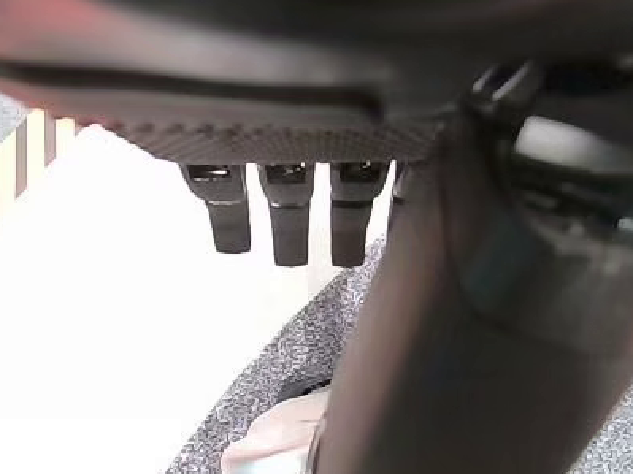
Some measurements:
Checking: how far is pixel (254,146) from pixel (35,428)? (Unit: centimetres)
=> About 64.6 centimetres.
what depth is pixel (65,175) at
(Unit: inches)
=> About 25.7 inches.
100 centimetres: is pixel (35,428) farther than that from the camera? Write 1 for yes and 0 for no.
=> 0
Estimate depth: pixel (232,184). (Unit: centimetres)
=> About 13.5 centimetres.
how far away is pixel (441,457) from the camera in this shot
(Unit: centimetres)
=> About 6.0 centimetres.
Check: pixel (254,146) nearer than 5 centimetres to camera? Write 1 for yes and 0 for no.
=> 0
